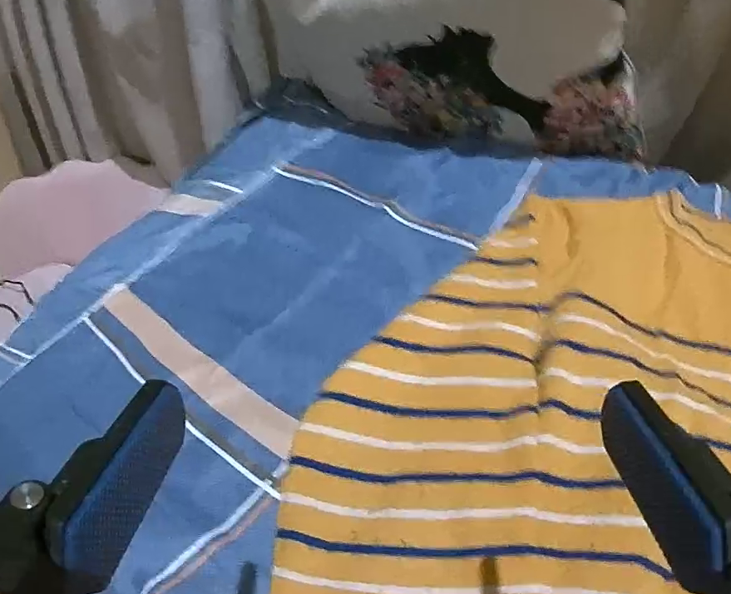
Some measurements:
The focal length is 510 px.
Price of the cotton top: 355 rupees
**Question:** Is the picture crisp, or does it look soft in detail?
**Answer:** The picture looks soft, with smeared fine detail.

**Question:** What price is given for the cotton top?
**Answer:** The cotton top is priced at 355 rupees.

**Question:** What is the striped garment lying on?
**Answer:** A blue bedsheet

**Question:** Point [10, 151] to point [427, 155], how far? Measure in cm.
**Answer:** 116.3 centimetres

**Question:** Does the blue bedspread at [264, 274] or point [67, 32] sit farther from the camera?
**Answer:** point [67, 32]

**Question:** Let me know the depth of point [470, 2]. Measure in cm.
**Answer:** 34.9 centimetres

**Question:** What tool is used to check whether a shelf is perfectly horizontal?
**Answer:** A spirit level

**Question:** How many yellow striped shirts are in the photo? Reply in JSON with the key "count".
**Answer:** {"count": 1}

